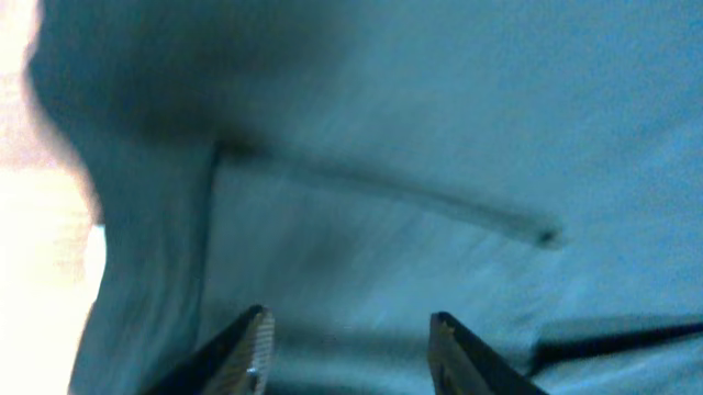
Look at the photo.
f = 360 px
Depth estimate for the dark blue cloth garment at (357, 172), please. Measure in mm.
151mm

